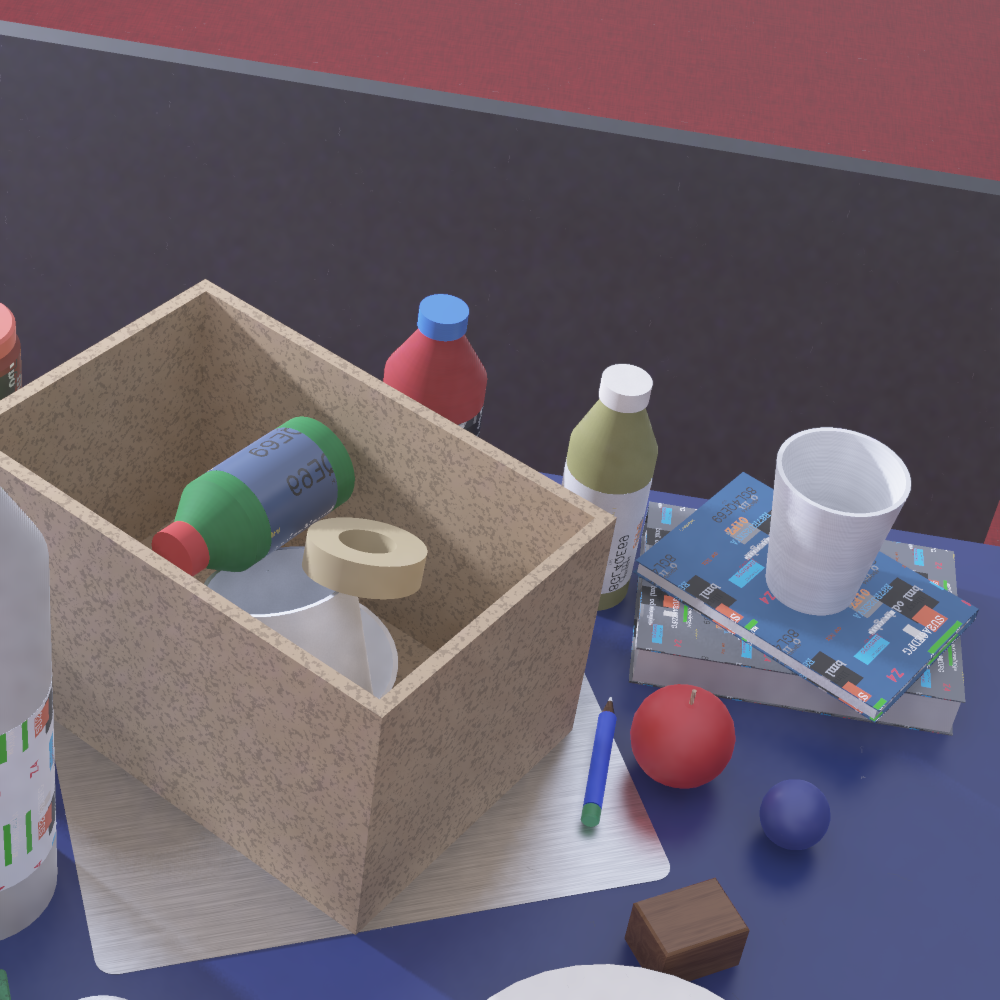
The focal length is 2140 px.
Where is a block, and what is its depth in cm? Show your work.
Pixel: (687, 931)
Edges: (633, 951), (740, 916)
Span in the image = √((740 - 633)² + (951 - 916)²) = 113 px
Real span ≈ 6.0 cm
Depth = focal length × real span / span in the image = 2140 × 6.0 / 113 = 113.6 cm
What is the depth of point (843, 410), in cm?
171.1
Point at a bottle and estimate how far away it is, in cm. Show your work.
Pixel: (258, 499)
Edges: (223, 461), (280, 546)
Span in the image = √((280 - 223)² + (546 - 461)²) = 102 px
Real span ≈ 5.6 cm
Depth = focal length × real span / span in the image = 2140 × 5.6 / 102 = 117.5 cm
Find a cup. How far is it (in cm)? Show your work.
Pixel: (824, 539)
Edges: (779, 600), (862, 434)
Span in the image = √((862 - 779)² + (600 - 434)²) = 186 px
Real span ≈ 11.3 cm
Depth = focal length × real span / span in the image = 2140 × 11.3 / 186 = 130.0 cm
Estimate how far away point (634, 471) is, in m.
1.269
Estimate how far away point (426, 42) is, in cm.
313.3
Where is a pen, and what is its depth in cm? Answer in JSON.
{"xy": [599, 766], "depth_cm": 122.9}
